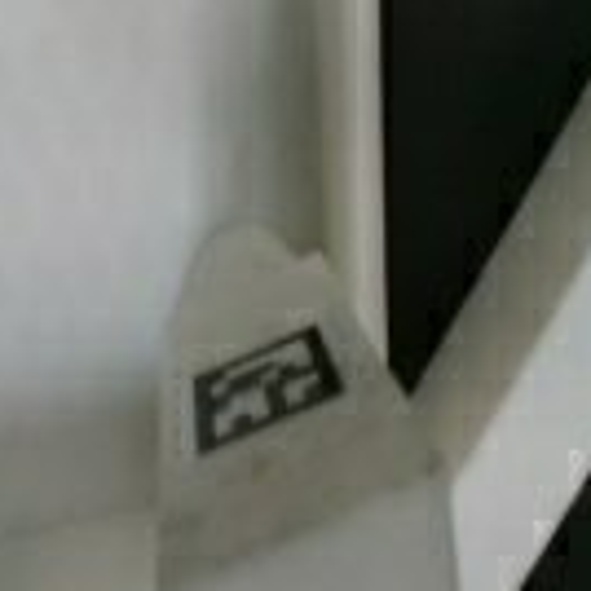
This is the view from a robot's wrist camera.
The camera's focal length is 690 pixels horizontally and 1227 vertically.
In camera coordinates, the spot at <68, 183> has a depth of 14 centimeters.
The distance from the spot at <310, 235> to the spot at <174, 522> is 8 centimeters.
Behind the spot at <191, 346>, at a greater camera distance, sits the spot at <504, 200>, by 5 centimeters.
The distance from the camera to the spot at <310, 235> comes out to 15 centimeters.
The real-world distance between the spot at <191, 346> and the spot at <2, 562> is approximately 6 centimeters.
